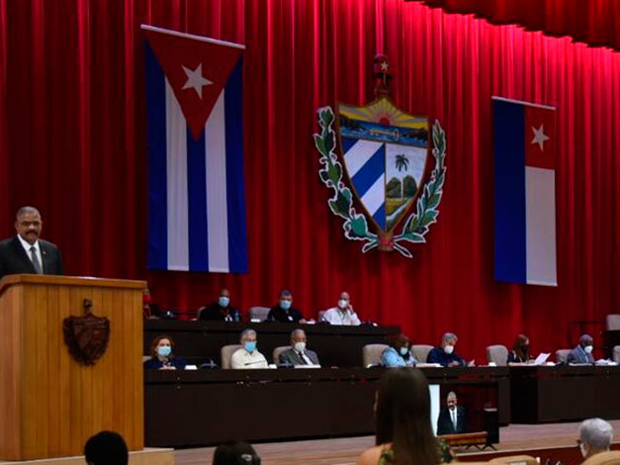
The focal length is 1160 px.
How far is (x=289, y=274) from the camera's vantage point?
14.6 m

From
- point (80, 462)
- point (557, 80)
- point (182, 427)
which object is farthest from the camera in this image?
point (557, 80)

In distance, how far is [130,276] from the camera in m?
12.9

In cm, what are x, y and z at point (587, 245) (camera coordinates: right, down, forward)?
(433, 21, 1811)

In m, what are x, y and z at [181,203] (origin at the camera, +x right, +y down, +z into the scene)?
(-1.46, -0.33, 13.23)

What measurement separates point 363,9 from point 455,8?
1545 mm

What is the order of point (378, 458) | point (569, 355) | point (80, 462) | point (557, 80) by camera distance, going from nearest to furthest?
point (378, 458), point (80, 462), point (569, 355), point (557, 80)

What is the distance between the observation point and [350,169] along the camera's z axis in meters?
15.2

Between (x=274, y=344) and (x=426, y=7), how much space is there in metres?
6.59

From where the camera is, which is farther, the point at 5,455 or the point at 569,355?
the point at 569,355

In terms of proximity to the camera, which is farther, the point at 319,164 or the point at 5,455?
the point at 319,164

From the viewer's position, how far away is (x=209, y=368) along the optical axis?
396 inches

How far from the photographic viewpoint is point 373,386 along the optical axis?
1137cm

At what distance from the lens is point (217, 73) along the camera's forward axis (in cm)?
1356

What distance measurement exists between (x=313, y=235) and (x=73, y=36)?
4151mm

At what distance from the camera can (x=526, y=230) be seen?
669 inches

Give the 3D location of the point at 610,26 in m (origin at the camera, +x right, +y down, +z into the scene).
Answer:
(4.28, -2.93, 16.53)

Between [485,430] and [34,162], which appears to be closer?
[485,430]

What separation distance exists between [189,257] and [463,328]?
499 centimetres

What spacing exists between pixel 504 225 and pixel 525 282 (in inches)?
35.2

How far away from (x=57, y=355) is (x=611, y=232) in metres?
14.6

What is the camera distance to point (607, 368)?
13986mm

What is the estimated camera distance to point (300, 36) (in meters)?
14.9
